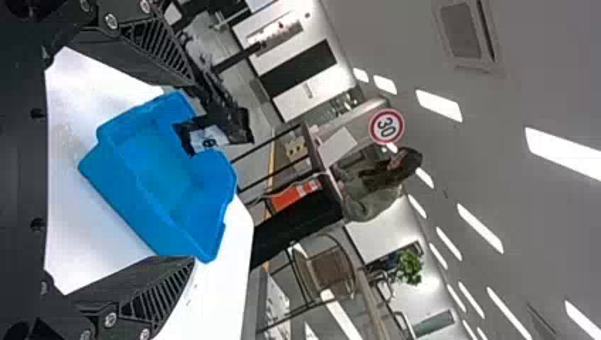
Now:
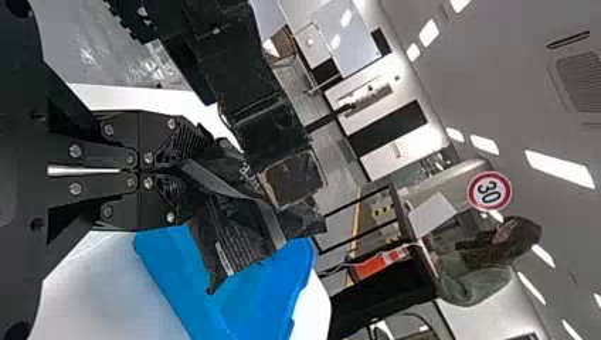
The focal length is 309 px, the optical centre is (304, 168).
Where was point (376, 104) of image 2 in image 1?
[287, 42]
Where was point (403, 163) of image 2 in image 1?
[314, 103]
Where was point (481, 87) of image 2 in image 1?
[382, 29]
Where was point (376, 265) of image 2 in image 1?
[290, 197]
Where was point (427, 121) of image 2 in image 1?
[336, 61]
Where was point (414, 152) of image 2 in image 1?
[324, 92]
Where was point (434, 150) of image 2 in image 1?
[342, 91]
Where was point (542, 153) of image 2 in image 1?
[428, 92]
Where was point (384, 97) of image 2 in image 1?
[295, 35]
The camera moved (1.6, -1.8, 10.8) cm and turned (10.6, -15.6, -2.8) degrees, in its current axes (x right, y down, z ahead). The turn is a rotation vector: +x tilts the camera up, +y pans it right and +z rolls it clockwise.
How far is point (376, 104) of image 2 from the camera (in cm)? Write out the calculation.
Match in image 1: (287, 42)
Lens distortion: small
Without the rotation = (287, 42) rotated by (-10.6, 15.6, 2.8) degrees = (376, 104)
Parallax in x = 376 - 376 = 0 px, too small to triangulate
Depth by eye ~ 588.6 cm
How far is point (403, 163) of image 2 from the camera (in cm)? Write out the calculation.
Match in image 1: (314, 103)
Lens distortion: small
Without the rotation = (314, 103) rotated by (-10.6, 15.6, 2.8) degrees = (402, 162)
Parallax in x = 402 - 403 = -1 px, too small to triangulate
Depth by eye ~ 600.3 cm
